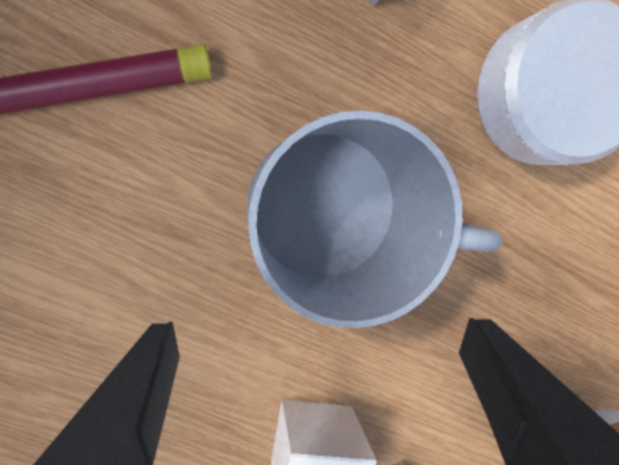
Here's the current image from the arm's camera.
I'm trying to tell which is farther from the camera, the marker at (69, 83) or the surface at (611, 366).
The surface at (611, 366)
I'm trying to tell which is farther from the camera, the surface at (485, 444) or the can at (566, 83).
The surface at (485, 444)
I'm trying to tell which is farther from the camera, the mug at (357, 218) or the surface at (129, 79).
The mug at (357, 218)
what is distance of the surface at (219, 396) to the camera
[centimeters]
About 26.0 cm
